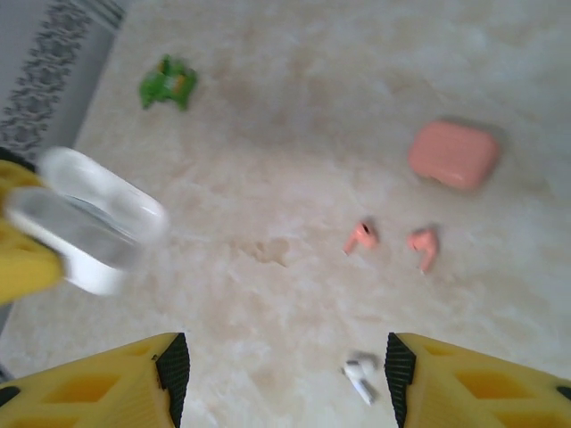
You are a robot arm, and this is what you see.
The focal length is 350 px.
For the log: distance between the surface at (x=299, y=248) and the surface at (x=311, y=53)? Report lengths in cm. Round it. 22
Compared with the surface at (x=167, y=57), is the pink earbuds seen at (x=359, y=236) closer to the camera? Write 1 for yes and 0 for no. 1
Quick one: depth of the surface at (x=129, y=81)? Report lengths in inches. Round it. 24
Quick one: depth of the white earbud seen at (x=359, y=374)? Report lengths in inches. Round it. 10
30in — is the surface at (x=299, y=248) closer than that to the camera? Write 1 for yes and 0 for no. 1
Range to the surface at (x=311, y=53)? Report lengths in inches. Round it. 15
